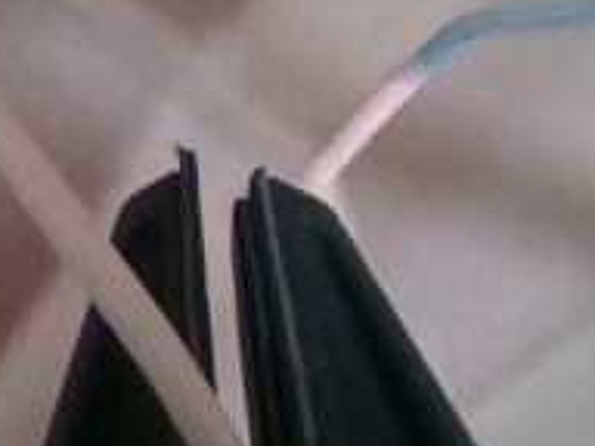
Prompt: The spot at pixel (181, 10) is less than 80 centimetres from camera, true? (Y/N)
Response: Y

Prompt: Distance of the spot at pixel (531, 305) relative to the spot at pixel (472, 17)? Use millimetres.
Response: 190

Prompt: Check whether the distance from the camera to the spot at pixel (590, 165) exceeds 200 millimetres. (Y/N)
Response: Y

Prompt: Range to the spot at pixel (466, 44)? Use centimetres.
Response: 43.2

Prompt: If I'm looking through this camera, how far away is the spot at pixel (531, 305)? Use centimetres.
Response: 55.4

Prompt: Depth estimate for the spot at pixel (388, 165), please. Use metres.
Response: 0.477

